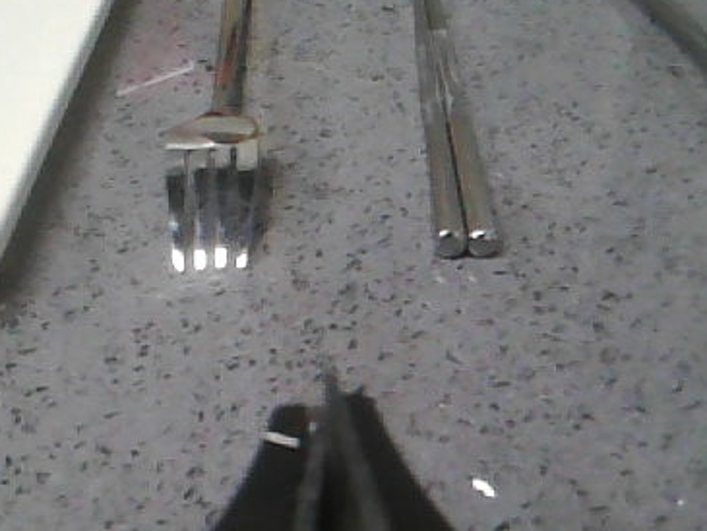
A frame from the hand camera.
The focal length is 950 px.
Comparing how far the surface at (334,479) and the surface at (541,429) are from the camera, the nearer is the surface at (334,479).
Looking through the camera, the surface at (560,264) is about 22cm away.
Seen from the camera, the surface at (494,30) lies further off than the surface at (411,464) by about 14cm.
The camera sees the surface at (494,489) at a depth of 17cm.
